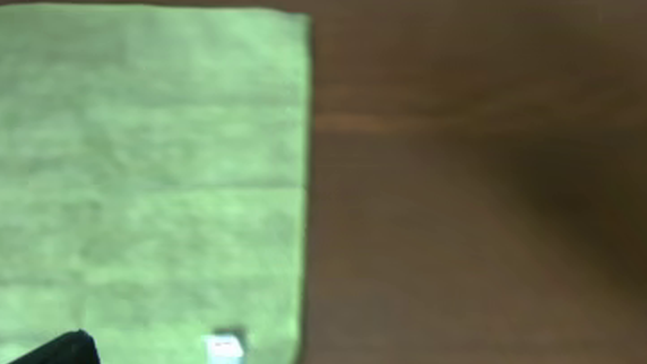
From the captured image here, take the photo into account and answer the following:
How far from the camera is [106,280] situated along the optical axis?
16.50 inches

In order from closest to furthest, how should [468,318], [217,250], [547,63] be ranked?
[468,318] < [217,250] < [547,63]

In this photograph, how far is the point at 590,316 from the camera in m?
0.39

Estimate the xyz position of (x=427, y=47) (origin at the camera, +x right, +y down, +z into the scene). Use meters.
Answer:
(0.087, -0.111, 0.473)

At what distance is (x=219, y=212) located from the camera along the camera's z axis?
43.2cm

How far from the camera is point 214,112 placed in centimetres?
46.1

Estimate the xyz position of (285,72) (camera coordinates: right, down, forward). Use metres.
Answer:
(-0.029, -0.088, 0.470)

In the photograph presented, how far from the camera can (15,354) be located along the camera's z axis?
15.95 inches

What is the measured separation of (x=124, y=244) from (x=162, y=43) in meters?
0.17

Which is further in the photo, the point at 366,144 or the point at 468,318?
the point at 366,144

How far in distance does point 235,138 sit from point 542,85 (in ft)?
0.81

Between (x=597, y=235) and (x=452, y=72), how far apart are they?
0.17 m

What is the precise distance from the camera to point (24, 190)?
448mm

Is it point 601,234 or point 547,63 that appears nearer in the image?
point 601,234

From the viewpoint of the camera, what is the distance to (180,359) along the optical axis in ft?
1.30

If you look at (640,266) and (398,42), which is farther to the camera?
(398,42)

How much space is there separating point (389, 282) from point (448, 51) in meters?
0.20

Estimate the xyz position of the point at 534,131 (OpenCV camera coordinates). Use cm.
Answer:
(16.5, -3.9, 44.0)

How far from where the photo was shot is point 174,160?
0.45 meters

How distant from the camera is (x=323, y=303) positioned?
1.331ft

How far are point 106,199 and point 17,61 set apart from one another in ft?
0.50

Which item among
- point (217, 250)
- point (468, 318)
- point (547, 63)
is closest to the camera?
point (468, 318)

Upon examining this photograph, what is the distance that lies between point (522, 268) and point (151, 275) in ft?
0.85
